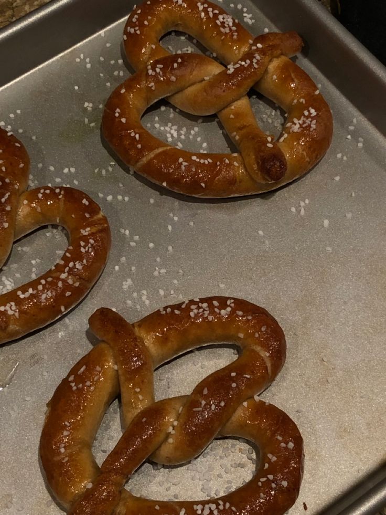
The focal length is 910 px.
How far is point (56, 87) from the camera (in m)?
0.566
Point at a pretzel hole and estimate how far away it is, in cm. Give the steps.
Pixel: (199, 473)
Edges: (129, 491), (258, 458)
Apparent span = sqrt((258 - 129)^2 + (491 - 458)^2) = 133 px
True span: about 6.8 cm
Distance = focal length * true span / apparent span = 910 * 6.8 / 133 = 46.5 cm
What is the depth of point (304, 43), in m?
0.564
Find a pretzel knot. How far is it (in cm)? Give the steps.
Pixel: (172, 414)
Edges: (42, 442), (279, 370)
Apparent span = sqrt((279 - 42)^2 + (442 - 370)^2) = 248 px
True span: about 12.4 cm
Distance = focal length * true span / apparent span = 910 * 12.4 / 248 = 45.5 cm
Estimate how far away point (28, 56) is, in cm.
56.1
